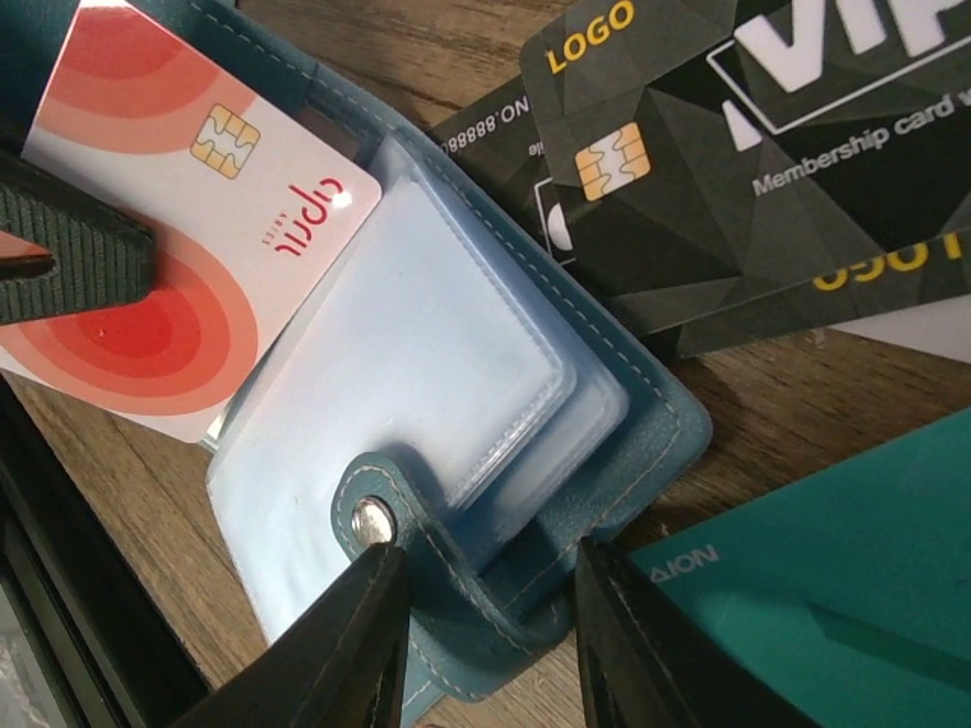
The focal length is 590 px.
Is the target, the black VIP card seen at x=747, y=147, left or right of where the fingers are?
right
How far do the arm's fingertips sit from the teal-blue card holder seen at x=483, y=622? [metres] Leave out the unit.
0.009
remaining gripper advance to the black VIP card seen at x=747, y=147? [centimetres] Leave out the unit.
1.4
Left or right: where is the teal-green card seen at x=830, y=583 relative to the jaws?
right
